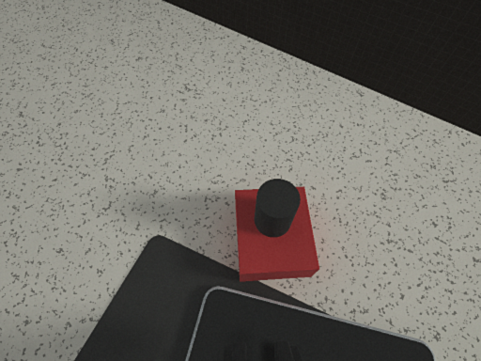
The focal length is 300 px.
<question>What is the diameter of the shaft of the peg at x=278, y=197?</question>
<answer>About 27 millimeters</answer>
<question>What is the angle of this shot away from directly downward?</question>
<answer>About 28°</answer>
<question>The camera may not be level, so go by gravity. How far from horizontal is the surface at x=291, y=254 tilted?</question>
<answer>About 0°</answer>
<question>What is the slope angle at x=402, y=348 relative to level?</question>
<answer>About 0°</answer>
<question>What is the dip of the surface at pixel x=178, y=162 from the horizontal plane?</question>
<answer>About 0°</answer>
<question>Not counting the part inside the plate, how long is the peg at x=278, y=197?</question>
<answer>About 37 millimeters</answer>
